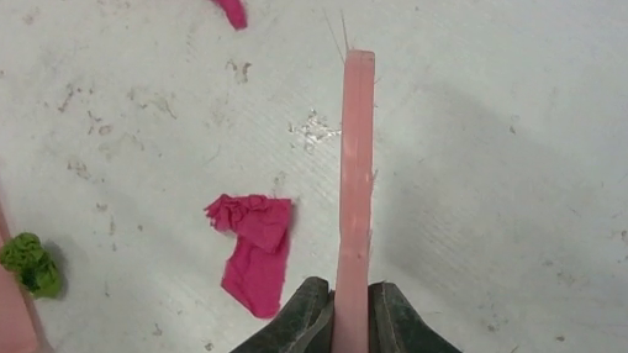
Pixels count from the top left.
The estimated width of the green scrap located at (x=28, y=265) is twenty-eight millimetres.
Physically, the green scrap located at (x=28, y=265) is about forty-eight millimetres in length.
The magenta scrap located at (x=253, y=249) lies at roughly three hundred fifty millimetres from the camera.
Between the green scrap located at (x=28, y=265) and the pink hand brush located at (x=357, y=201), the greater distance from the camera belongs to the green scrap.
